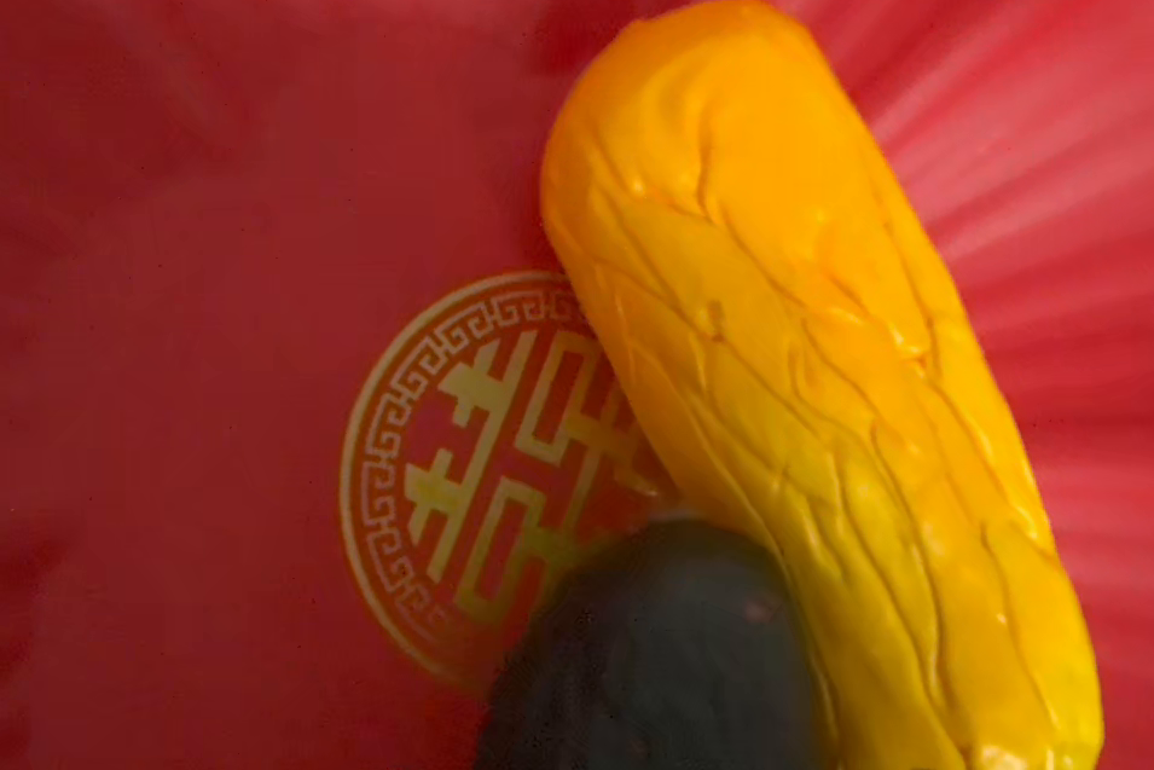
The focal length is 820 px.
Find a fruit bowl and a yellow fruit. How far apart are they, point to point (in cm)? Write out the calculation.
Fruit bowl: pixel (75, 444), depth ~ 10.0 cm
Yellow fruit: pixel (767, 293), depth ~ 9.6 cm
Difference across the image ~ 8.6 cm
Depth difference = 10.0 - 9.6 = 0.4 cm
Total distance = sqrt(difference across the image**2 + depth difference**2) = sqrt(8.6**2 + 0.4**2) = 8.6 cm
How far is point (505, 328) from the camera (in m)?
0.123
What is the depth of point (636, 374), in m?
0.107
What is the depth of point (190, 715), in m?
0.103
